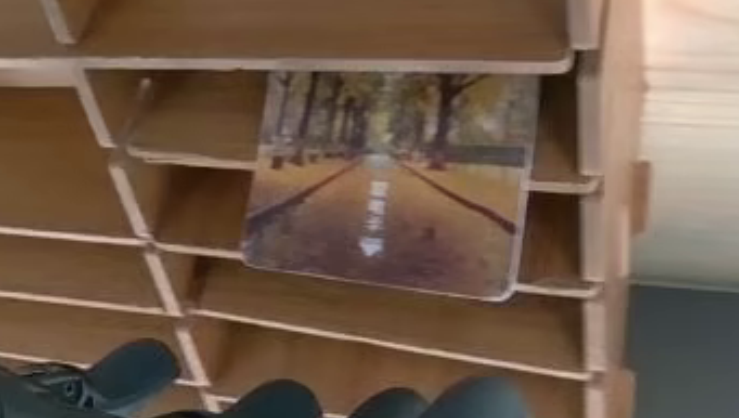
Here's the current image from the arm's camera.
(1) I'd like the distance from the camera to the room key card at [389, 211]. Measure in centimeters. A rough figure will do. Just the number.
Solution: 20
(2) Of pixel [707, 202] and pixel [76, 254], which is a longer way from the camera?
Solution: pixel [707, 202]
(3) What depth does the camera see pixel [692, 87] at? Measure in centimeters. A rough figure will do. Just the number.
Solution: 31
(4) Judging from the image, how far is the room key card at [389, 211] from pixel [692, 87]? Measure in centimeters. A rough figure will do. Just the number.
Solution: 16
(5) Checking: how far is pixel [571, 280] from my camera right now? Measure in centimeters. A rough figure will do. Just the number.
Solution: 20
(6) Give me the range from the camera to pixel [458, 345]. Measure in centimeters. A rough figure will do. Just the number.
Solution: 22
